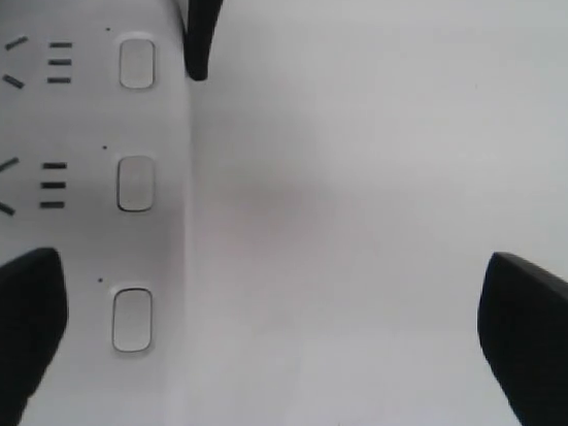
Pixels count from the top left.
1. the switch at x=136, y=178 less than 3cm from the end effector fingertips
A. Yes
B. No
B. No
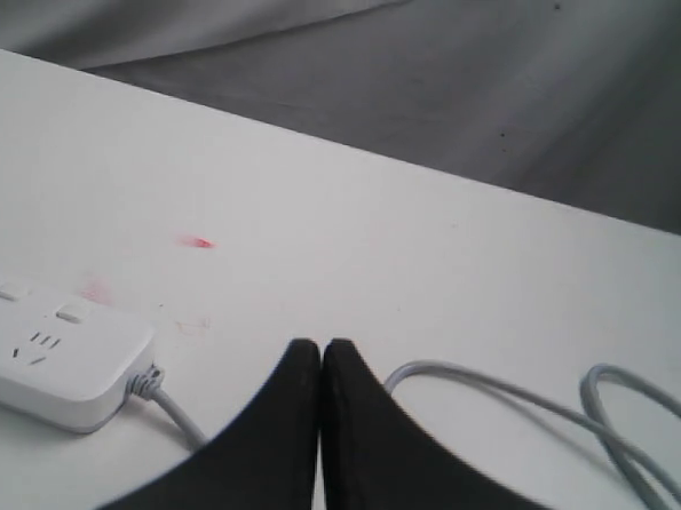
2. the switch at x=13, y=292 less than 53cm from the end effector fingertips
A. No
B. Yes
B. Yes
